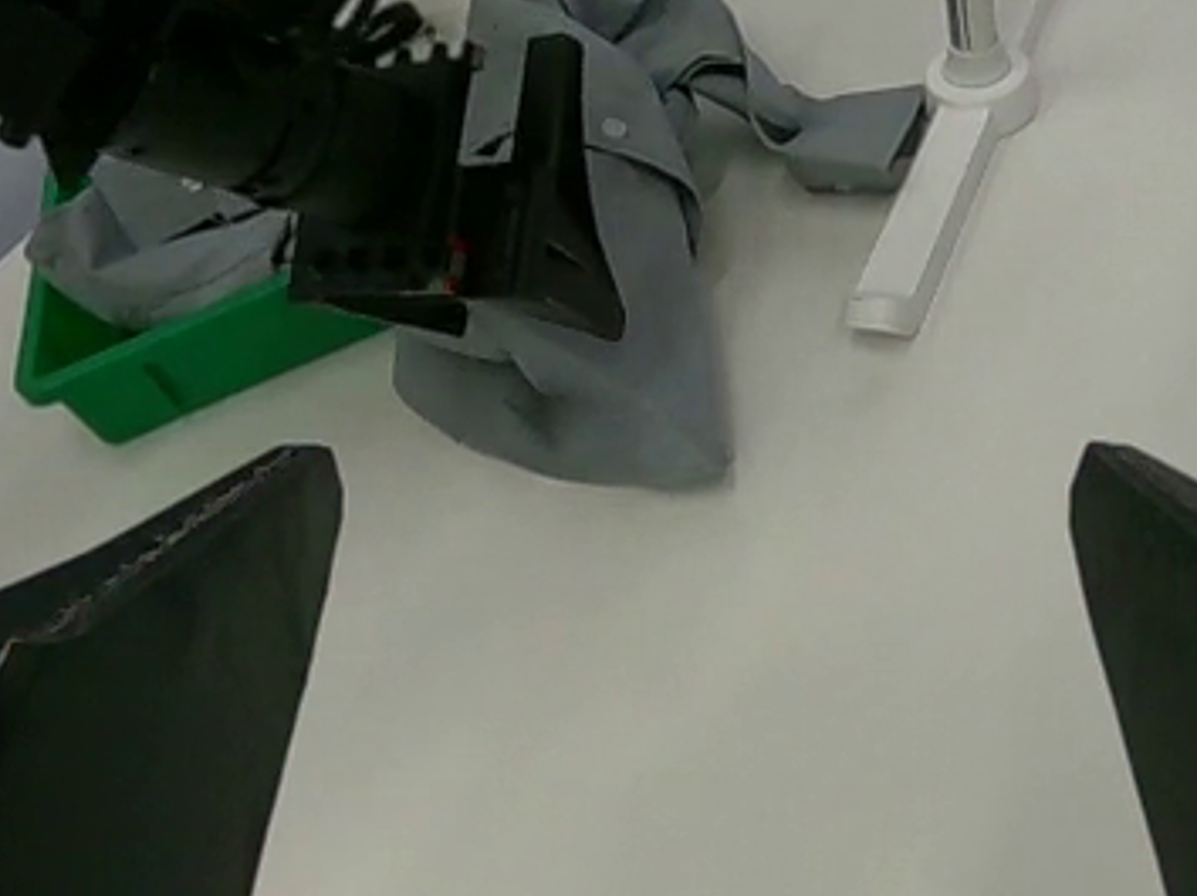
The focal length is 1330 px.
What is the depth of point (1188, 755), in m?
0.116
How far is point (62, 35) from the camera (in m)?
0.351
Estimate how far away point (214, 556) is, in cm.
11.6
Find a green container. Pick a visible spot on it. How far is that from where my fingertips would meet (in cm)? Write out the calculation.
Where the fingertips would meet: pixel (697, 471), depth ~ 14.9 cm
Green container: pixel (126, 383), depth ~ 67.6 cm
Ahead = object depth - fingertip depth = 67.6 - 14.9 = 52.7 cm
Right of the fingertips ~ -29.9 cm
Down from the fingertips ~ 2.4 cm
Total distance = sqrt(ahead**2 + right**2 + down**2) = sqrt(52.7**2 + (-29.9)**2 + 2.4**2) = 60.6 cm
